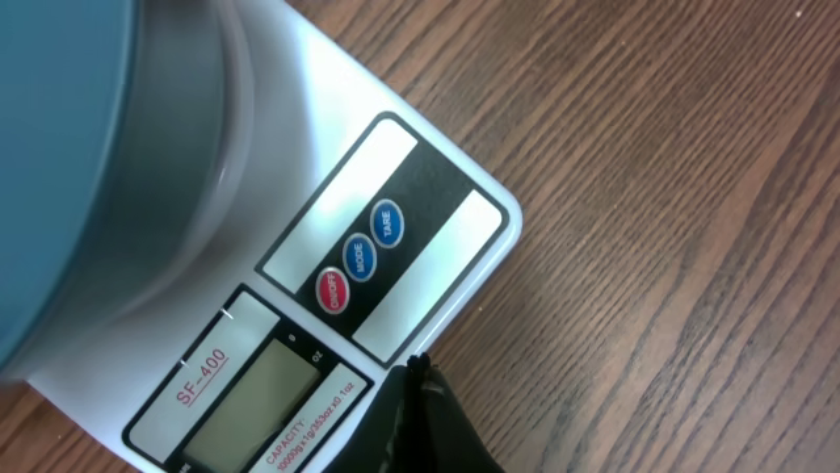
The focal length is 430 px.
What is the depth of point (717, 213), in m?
0.156
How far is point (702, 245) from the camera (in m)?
0.156
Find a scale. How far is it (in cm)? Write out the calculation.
Location: (223, 381)
Edges: (101, 442), (391, 90)
Span in pixels = √((391 - 101)² + (442 - 90)²) = 456 px
Real span ≈ 15.1 cm
Distance from the camera = focal length · real span / span in pixels = 430 · 15.1 / 456 = 14.2 cm
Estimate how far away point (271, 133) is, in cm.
13.5
